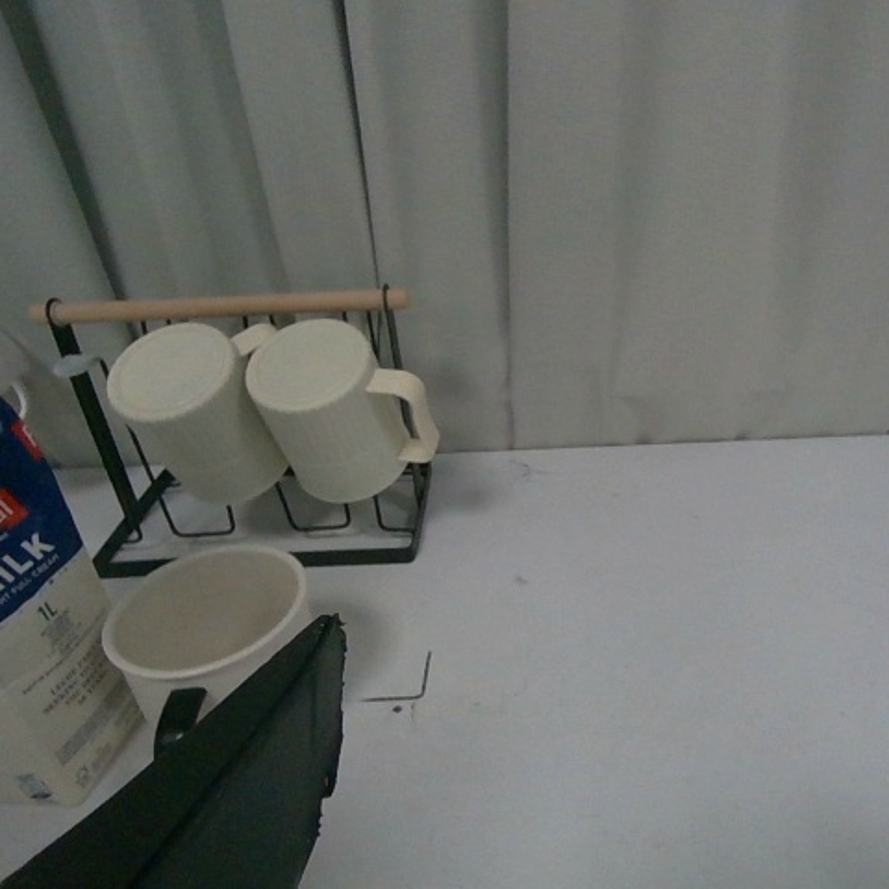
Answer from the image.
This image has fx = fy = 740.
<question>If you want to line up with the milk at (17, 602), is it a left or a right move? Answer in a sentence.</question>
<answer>With respect to the fingers, the milk at (17, 602) is located on the left.</answer>
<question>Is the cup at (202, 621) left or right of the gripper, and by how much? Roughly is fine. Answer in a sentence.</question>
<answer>The horizontal offset in the image from the tool tip to the cup at (202, 621) is 203 mm left.</answer>
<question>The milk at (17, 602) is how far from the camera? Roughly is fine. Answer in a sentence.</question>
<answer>The depth of the milk at (17, 602) is 318 mm.</answer>
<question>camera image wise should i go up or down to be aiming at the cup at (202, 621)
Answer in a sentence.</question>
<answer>In the gripper's camera frame, the direction toward the cup at (202, 621) is down.</answer>
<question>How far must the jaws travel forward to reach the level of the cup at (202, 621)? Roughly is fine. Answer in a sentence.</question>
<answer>Counting only the direction the gripper points, the cup at (202, 621) is ahead of the jaw tips by 227 mm.</answer>
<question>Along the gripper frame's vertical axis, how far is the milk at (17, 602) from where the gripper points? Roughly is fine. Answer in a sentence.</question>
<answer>The up/down move of the end effector in its own frame that lines it up with the milk at (17, 602) is 146 mm down.</answer>
